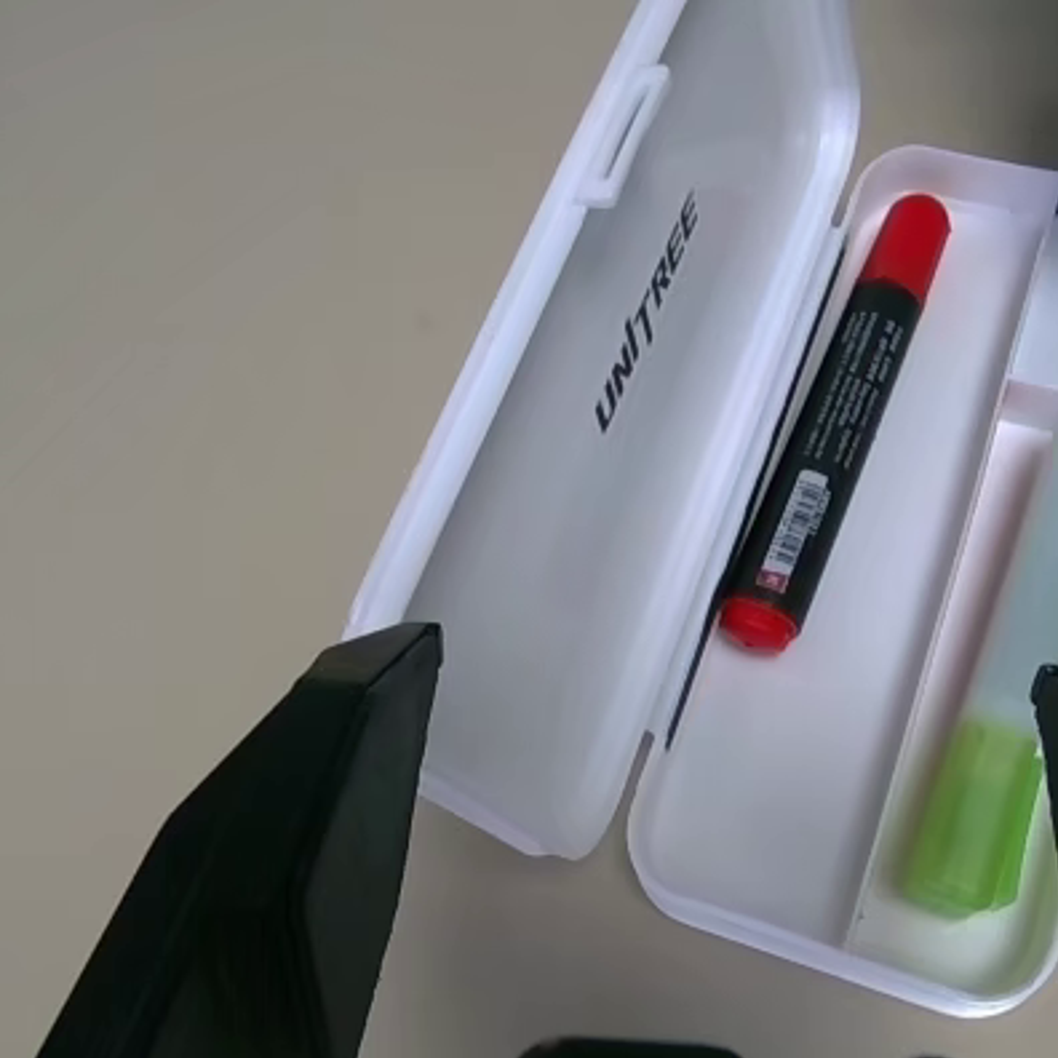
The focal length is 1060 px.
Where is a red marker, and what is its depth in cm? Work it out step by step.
Location: (784, 554)
Endpoints: (802, 408), (872, 435)
Size in pixels = √((872 − 802)² + (435 − 408)²) = 75 px
Physical size ≈ 1.7 cm
Depth = focal length × physical size ÷ size in pixels = 1060 × 1.7 ÷ 75 = 24.0 cm
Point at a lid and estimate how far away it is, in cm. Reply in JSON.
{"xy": [599, 439], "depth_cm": 19.0}
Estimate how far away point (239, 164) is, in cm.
30.7
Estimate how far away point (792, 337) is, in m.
0.245
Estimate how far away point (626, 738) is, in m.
0.215
